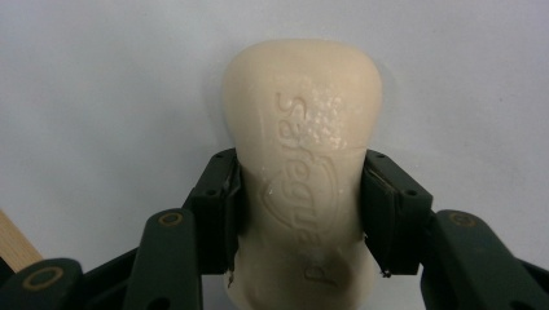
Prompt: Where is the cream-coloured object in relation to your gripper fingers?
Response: Between the two fingers

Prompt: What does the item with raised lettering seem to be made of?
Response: It seems to be made of solid soap.

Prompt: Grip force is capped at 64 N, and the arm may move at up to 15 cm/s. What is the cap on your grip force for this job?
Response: 64 N

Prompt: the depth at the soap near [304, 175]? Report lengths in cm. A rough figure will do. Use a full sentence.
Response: The soap near [304, 175] has a depth from the camera of 8 cm.

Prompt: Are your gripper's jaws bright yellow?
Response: No, the jaws are black.

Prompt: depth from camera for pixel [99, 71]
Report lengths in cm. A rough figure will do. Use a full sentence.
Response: The depth of pixel [99, 71] is 11 cm.

